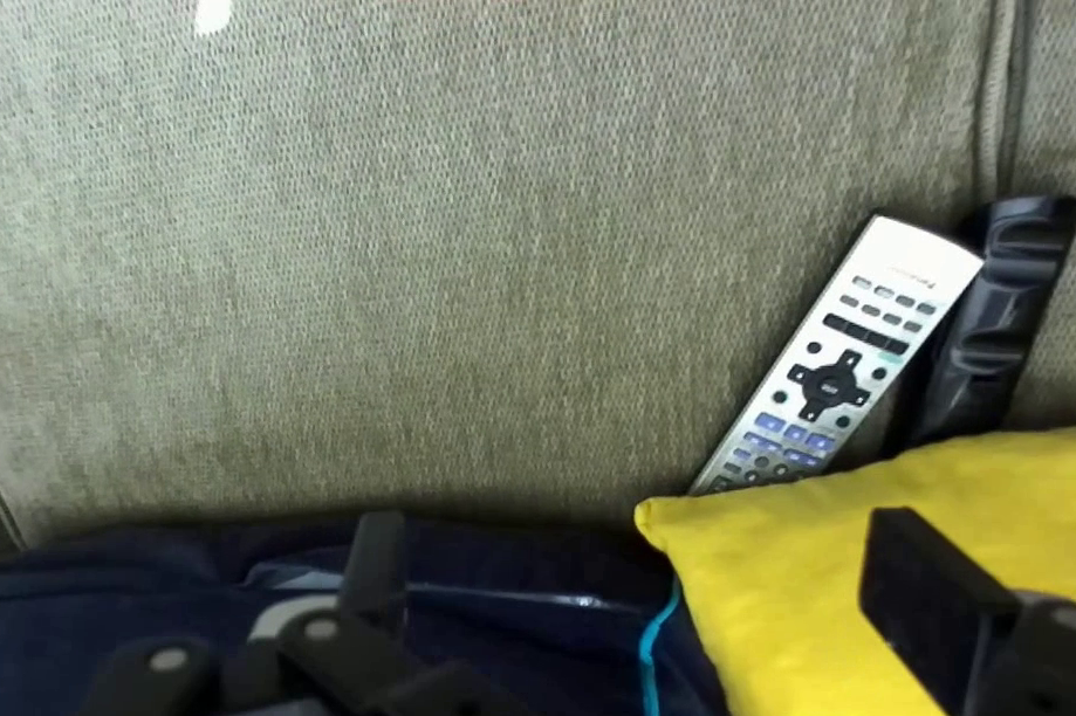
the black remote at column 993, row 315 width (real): 3.4 cm
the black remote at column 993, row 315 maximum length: 10.6 cm
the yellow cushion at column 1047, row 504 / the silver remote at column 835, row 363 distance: 9.7 cm
